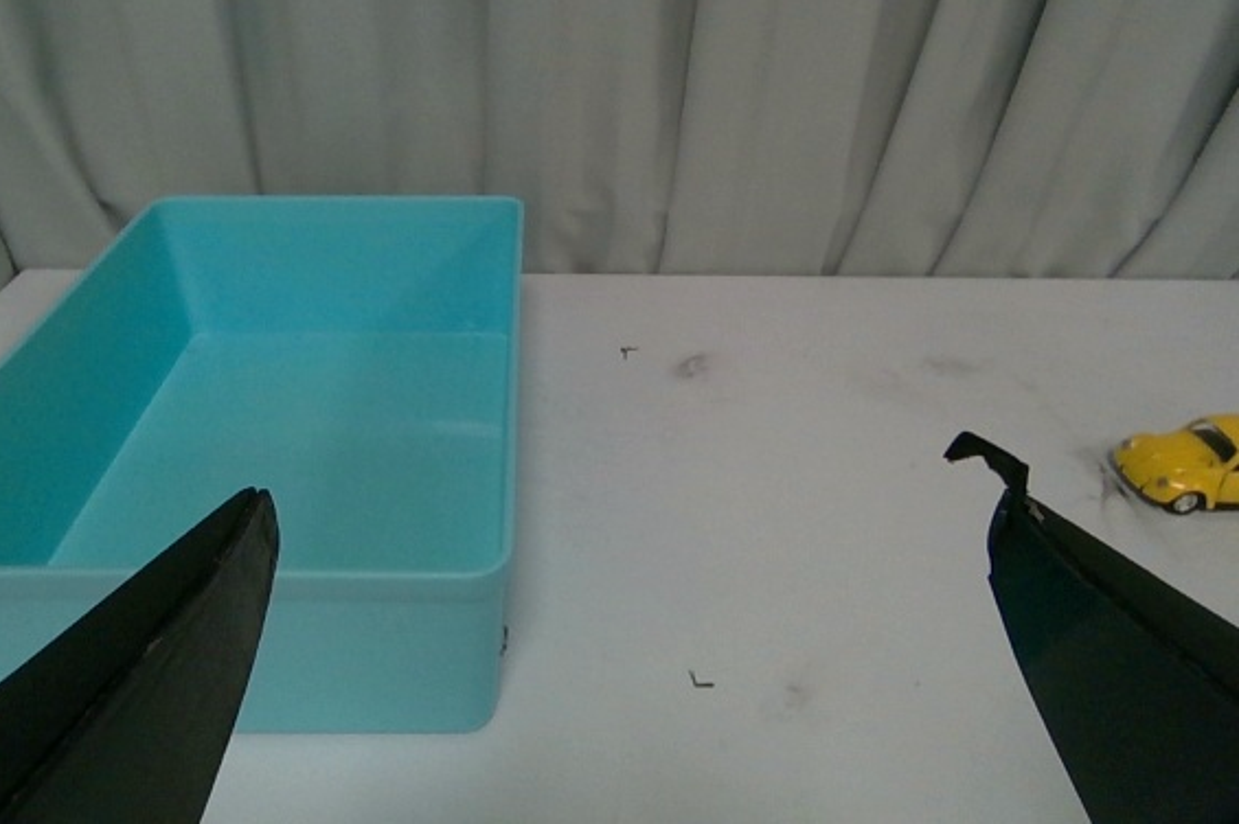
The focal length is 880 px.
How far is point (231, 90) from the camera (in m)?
0.573
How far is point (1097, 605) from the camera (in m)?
0.081
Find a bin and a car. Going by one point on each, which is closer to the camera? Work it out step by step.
Bin: pixel (384, 649), depth ≈ 32.0 cm
Car: pixel (1185, 465), depth ≈ 46.3 cm
Compare the depths: 32.0 < 46.3
Answer: bin
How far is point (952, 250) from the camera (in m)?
0.649
